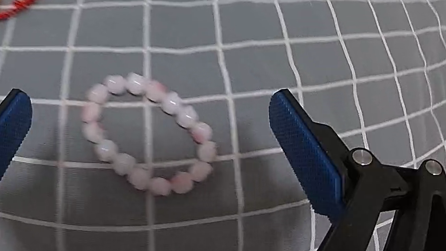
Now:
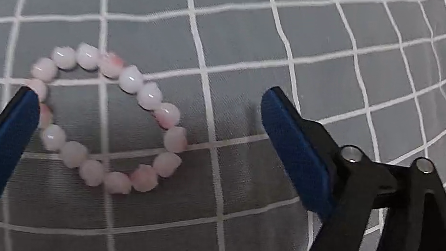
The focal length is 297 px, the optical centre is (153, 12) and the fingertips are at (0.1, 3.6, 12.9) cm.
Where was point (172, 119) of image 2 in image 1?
[205, 135]
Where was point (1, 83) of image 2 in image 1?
[58, 105]
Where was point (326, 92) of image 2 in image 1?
[328, 114]
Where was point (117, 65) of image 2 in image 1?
[161, 91]
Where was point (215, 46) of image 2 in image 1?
[239, 76]
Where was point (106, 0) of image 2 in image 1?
[148, 35]
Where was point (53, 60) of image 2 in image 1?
[106, 86]
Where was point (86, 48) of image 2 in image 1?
[134, 77]
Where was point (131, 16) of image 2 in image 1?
[170, 49]
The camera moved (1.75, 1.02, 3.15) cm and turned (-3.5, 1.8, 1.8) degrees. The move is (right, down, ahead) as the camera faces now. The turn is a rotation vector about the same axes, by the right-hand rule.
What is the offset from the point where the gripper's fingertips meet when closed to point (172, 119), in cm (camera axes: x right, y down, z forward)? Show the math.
Match in image 1: (205, 135)
Lens distortion: too large to triangulate
Estimated depth: about 12.6 cm
Right of the camera: about 0.8 cm
Down from the camera: about 4.8 cm
From the fingertips = (right, down, depth) - fingertips = (0.8, 4.8, 12.6) - (0.1, 3.6, 12.9) = (0.7, 1.2, -0.3) cm
Would the fingertips close on that exact spot? maybe
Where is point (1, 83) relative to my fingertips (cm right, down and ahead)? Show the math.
Match in image 1: (58, 105)
Lens distortion: too large to triangulate
Estimated depth: about 13.6 cm
Right of the camera: about -7.9 cm
Down from the camera: about 3.7 cm
From the fingertips = (right, down, depth) - fingertips = (-7.9, 3.7, 13.6) - (0.1, 3.6, 12.9) = (-8.0, 0.1, 0.7) cm
Would the fingertips close on that exact spot? no
